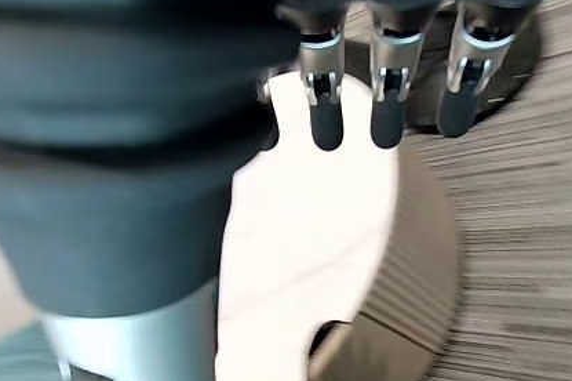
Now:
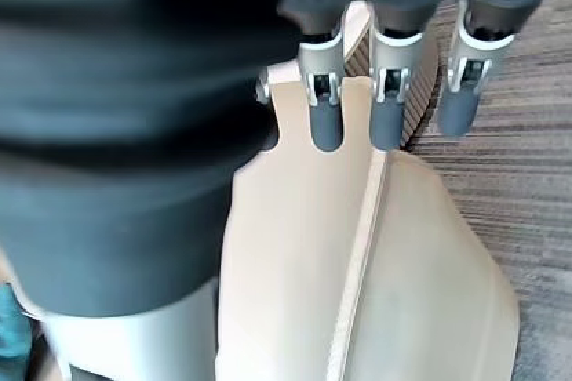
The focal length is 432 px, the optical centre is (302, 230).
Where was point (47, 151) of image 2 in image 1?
on the gripper
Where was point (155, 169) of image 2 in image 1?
on the gripper
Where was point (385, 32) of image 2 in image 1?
on the gripper
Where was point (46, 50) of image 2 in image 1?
on the gripper
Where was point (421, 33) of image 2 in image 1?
on the gripper
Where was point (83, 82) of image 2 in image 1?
on the gripper
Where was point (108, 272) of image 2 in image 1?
on the gripper
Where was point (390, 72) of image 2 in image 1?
on the gripper
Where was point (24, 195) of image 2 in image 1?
on the gripper
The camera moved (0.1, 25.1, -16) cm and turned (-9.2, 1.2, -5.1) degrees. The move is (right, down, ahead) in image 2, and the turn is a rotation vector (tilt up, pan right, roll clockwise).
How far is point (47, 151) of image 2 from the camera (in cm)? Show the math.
Match in image 1: it moves with the camera, so can't triangulate
Depth by eye ≈ 5.3 cm
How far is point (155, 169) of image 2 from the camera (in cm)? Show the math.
Match in image 1: it moves with the camera, so can't triangulate
Depth by eye ≈ 5.3 cm
